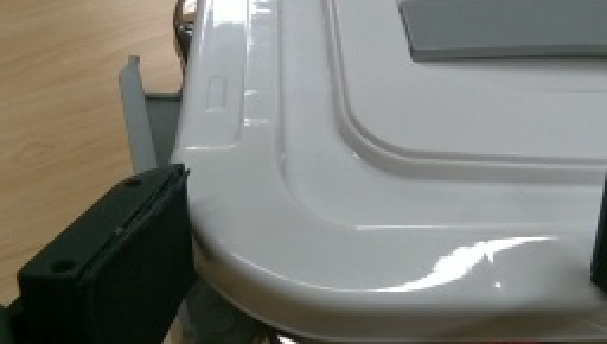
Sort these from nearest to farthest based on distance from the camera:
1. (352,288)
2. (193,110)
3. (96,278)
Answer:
(96,278), (352,288), (193,110)

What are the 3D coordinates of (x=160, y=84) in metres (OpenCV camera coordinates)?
(-0.088, -0.055, 0.326)

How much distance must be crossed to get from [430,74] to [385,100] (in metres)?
0.025

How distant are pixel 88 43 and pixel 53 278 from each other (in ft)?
1.037

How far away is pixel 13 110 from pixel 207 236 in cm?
26.2

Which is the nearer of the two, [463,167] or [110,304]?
[110,304]

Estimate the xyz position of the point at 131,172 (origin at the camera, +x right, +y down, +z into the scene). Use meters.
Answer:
(-0.091, 0.000, 0.283)

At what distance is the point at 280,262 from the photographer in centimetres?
9.1

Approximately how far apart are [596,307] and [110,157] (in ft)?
0.839

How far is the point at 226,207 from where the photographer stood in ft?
0.326

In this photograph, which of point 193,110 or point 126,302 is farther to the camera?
point 193,110

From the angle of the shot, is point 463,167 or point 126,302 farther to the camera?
point 463,167

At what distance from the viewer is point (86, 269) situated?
0.067 metres

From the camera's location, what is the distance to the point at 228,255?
9.2 centimetres

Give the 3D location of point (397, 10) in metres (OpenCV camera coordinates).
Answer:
(0.033, -0.057, 0.179)

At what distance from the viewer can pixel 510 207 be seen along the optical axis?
11.5 centimetres

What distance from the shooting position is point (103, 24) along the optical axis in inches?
14.14

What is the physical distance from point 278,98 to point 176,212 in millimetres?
51

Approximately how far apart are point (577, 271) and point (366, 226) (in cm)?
4.1

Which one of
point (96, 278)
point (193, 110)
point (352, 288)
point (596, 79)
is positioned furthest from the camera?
point (596, 79)

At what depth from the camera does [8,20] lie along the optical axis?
1.167 feet

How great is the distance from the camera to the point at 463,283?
9.0 cm

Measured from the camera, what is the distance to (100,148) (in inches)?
11.49
